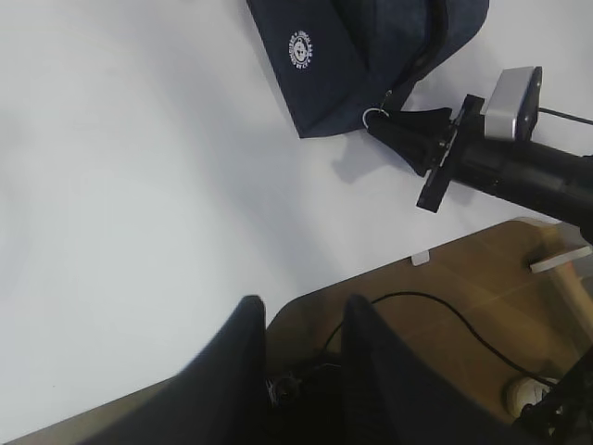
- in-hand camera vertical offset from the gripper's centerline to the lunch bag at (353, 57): up by 5 cm
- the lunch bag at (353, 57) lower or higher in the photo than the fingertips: higher
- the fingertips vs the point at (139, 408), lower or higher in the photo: higher
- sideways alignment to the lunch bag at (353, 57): right by 5 cm
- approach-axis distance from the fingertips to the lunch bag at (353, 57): 32 cm
